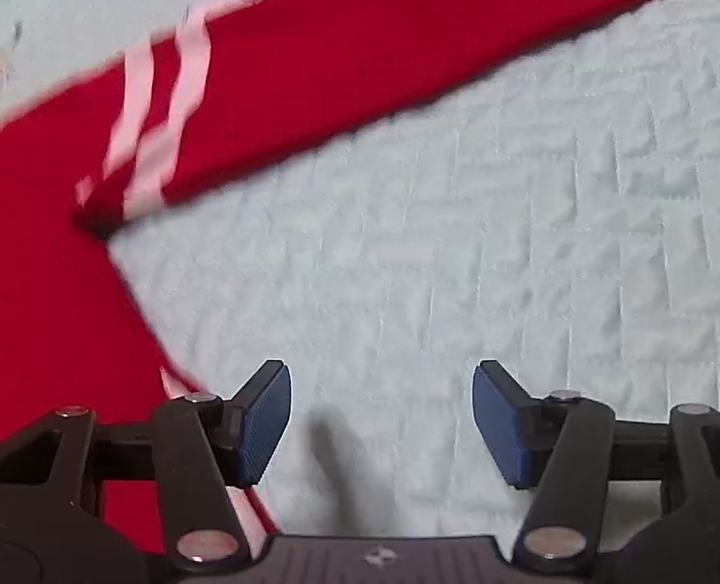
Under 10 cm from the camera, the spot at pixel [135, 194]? no
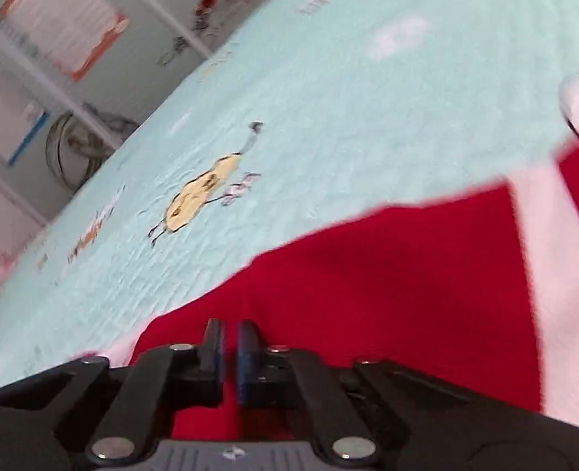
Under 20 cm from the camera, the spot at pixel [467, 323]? yes
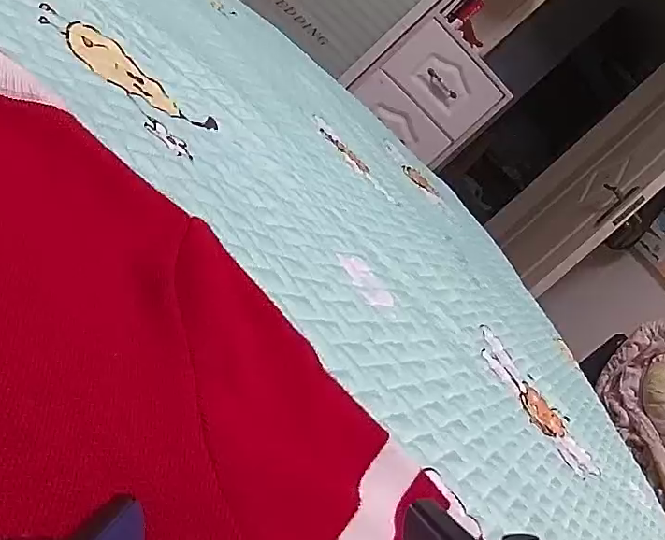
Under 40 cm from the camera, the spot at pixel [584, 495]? no
